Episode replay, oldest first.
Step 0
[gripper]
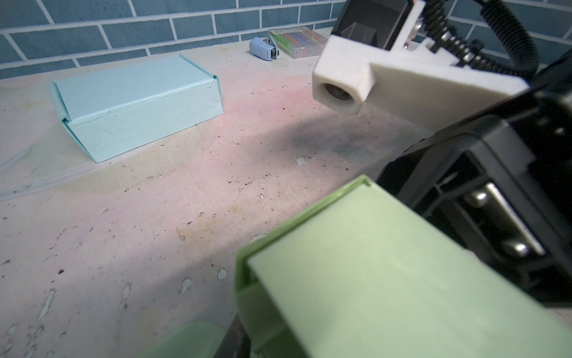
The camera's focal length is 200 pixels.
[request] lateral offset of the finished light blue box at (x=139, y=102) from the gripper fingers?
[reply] left by 5.4 in
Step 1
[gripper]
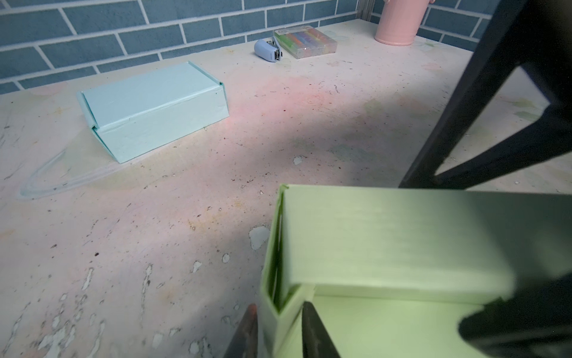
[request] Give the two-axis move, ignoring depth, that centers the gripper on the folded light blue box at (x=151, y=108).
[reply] left by 5.6 in, up by 2.7 in
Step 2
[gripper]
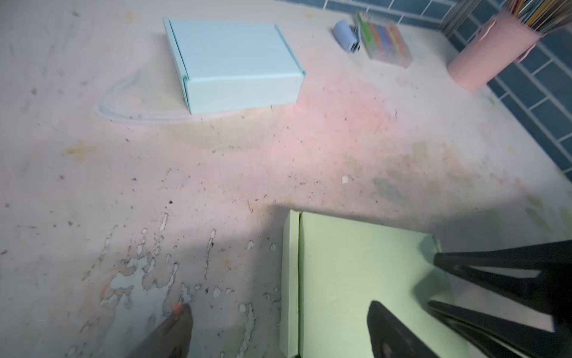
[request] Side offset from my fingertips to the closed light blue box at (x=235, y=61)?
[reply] left by 1.9 in
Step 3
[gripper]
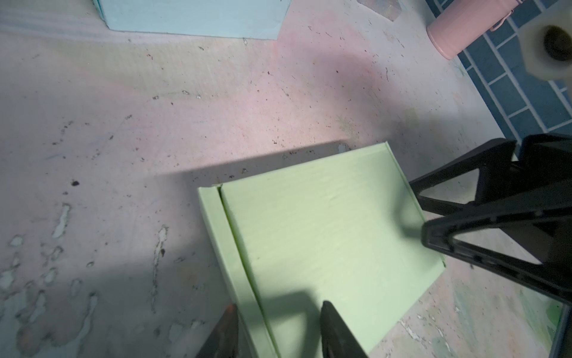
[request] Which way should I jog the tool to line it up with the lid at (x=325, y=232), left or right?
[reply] right
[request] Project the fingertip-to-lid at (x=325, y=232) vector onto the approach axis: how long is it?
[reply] about 1.3 in
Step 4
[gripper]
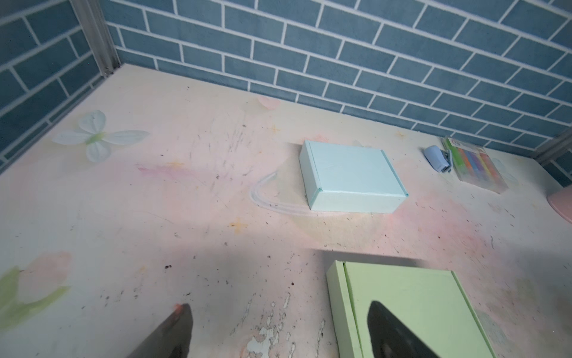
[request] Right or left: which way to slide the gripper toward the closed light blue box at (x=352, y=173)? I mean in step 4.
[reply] right
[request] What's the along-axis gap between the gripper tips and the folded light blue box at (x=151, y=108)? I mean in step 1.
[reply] about 7.4 in
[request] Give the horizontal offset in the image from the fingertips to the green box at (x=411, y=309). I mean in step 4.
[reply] right by 5.6 in
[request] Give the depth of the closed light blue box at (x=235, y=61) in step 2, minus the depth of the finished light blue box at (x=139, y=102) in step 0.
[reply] 1.5 in
